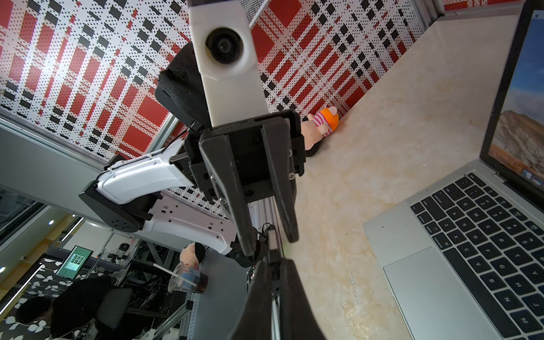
The gripper tips — how far from the laptop near <458, 242>? Report lengths in millimetres. 319 mm.
